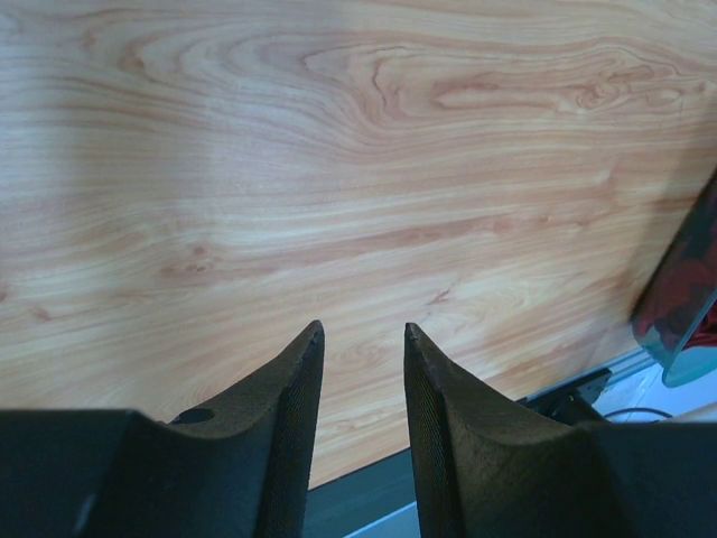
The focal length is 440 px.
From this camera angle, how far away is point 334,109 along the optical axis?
226 mm

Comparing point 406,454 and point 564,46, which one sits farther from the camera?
point 406,454

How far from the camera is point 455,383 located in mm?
92

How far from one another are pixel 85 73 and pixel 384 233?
0.179 metres

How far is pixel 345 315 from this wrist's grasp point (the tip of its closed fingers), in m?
0.164

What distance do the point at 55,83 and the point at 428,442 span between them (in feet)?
0.613

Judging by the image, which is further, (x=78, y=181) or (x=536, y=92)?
(x=536, y=92)

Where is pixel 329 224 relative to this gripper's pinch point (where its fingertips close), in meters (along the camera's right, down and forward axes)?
(-0.021, -0.049, 0.115)

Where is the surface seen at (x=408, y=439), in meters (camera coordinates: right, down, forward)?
(0.044, 0.177, 0.460)

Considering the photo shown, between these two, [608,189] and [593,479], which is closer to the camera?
[593,479]

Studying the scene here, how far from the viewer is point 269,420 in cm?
7.0

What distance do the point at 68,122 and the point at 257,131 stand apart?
78 millimetres

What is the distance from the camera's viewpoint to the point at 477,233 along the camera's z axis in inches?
13.18

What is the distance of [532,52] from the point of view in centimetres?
26.8

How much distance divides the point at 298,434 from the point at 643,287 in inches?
22.98

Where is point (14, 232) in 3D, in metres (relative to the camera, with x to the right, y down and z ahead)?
(-0.151, -0.017, 0.186)

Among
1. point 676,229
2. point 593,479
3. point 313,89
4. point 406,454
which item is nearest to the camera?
point 593,479

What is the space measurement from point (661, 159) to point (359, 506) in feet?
1.534

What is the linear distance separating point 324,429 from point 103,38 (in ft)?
1.034

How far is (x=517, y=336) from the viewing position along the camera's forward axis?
454 millimetres

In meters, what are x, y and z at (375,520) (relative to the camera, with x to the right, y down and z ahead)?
(0.011, 0.296, 0.517)

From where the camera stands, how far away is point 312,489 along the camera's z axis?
0.418 m

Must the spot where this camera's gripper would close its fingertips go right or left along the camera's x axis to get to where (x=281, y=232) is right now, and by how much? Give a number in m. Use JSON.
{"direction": "left", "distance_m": 0.047}

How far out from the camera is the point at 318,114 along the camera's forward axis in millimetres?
223

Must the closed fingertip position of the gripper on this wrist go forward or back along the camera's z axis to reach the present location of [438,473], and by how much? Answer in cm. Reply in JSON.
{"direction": "back", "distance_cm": 7.4}

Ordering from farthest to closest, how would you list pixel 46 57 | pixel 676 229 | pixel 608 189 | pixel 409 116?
pixel 676 229
pixel 608 189
pixel 409 116
pixel 46 57

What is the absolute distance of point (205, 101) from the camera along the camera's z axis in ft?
0.638
